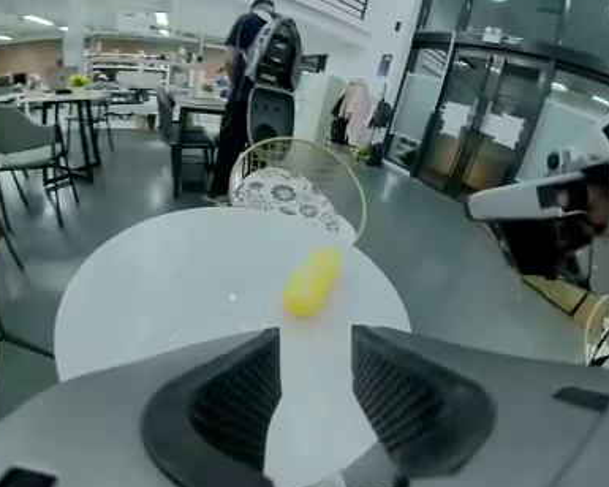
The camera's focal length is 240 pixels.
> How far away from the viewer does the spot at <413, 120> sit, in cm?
382.8 centimetres
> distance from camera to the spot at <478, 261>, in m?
2.021 metres
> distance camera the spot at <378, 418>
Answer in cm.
9.8 centimetres
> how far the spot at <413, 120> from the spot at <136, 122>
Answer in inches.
195.7 inches
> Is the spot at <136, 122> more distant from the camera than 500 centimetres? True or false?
False
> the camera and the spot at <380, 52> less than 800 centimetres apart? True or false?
True
